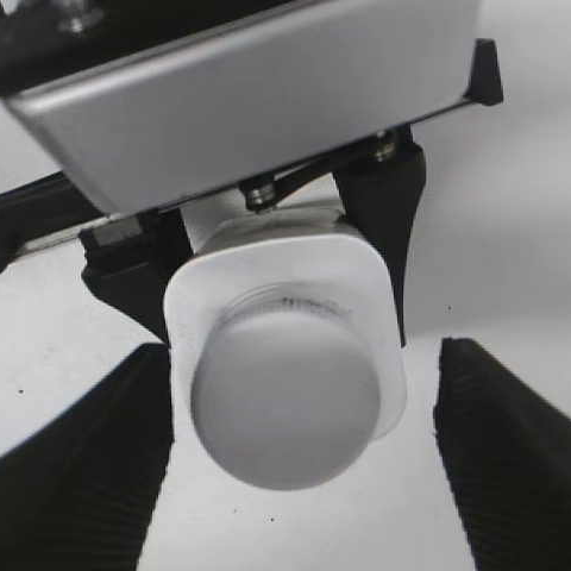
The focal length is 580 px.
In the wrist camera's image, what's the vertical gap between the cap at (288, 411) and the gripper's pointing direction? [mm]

down by 3

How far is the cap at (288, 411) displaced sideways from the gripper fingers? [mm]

left by 4

